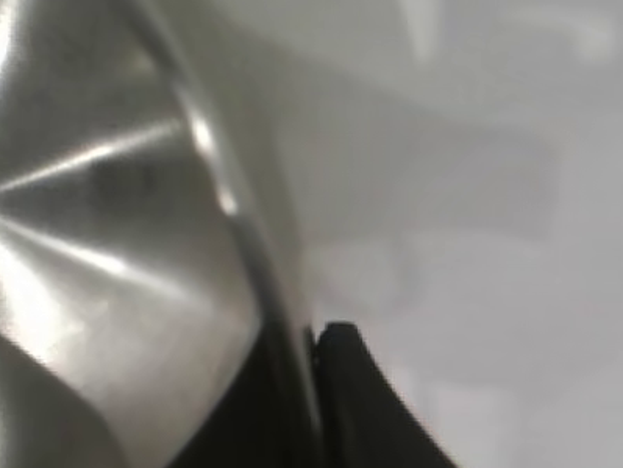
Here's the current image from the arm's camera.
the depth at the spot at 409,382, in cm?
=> approx. 21.7 cm
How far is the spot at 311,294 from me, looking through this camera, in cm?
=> approx. 21.7 cm
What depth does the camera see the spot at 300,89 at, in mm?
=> approx. 198 mm
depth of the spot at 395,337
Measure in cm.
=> approx. 21.4 cm
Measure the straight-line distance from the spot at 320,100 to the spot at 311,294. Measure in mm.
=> approx. 53 mm
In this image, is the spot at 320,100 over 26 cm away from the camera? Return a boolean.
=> false
